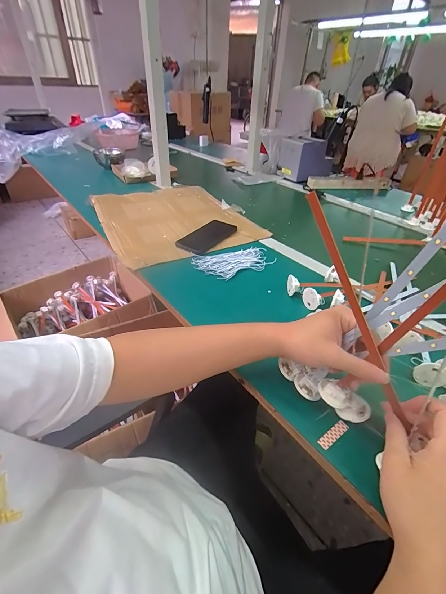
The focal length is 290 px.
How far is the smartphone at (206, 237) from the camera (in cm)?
70.5
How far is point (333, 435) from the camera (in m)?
0.329
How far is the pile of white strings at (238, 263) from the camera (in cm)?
62.4
